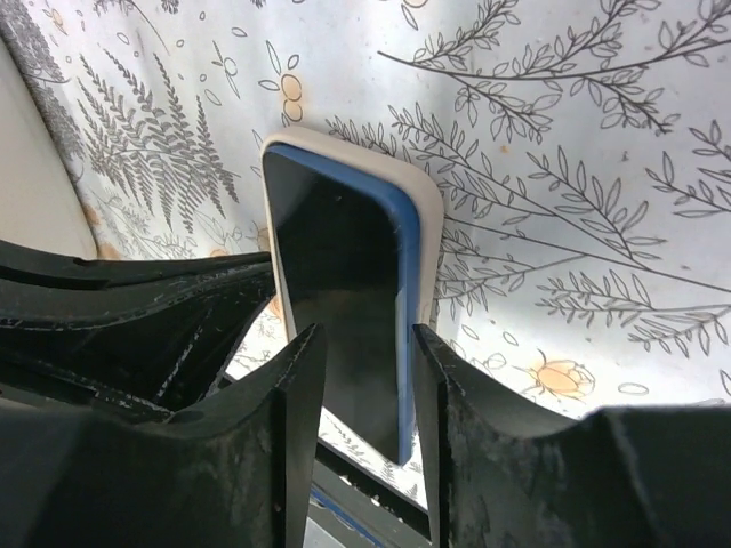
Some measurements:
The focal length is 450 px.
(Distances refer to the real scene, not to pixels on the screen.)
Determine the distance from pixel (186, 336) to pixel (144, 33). Best guess: 13.1cm.
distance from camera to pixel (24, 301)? I'd estimate 13.7cm.
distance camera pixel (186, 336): Depth: 18.4cm.
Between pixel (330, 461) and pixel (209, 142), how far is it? They're about 23.2cm apart.
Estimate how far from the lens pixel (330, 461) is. Estimated at 32.1cm.
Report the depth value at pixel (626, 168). Approximately 10.6cm.
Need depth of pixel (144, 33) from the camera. That's 19.0cm.
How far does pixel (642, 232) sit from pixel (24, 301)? Looks like 17.8cm.
